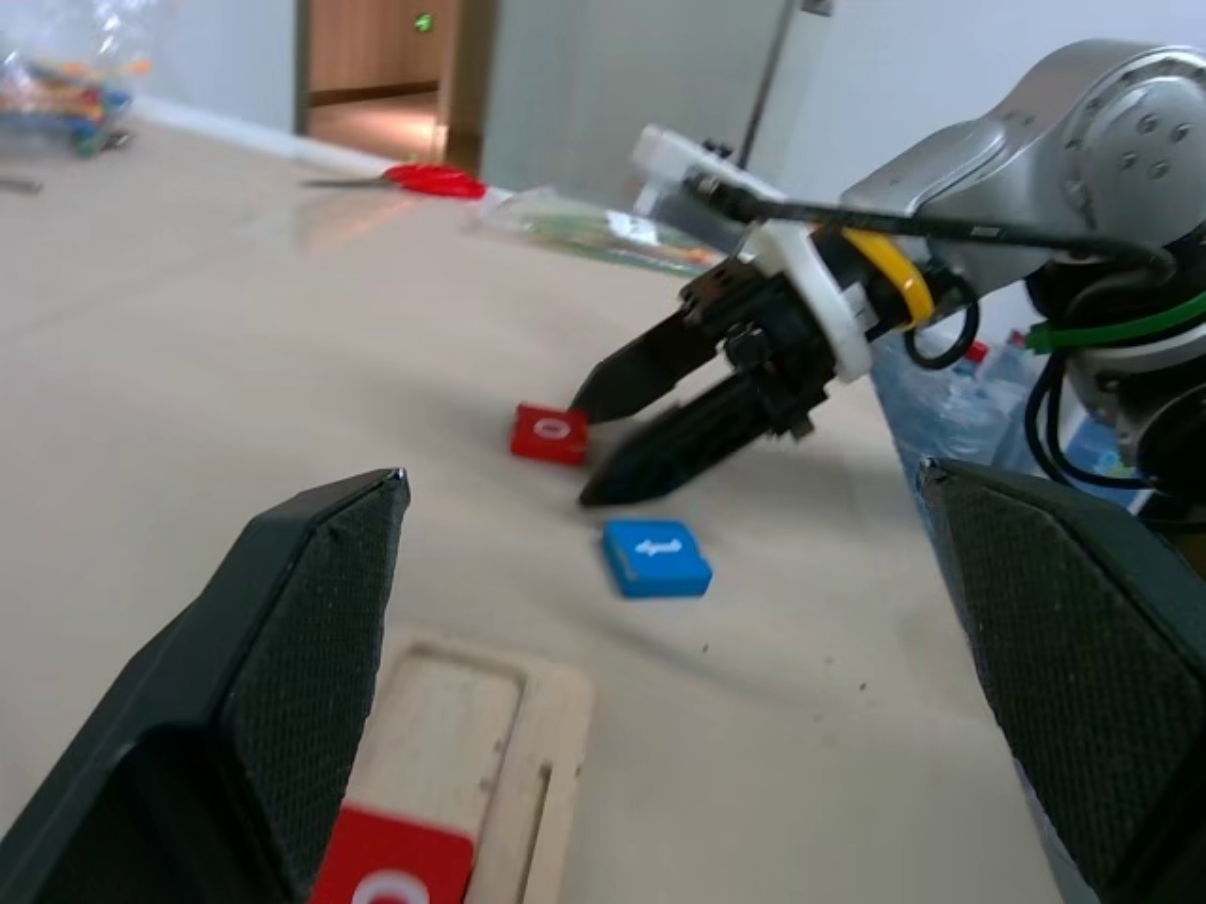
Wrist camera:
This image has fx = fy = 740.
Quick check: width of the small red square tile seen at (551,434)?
30 mm

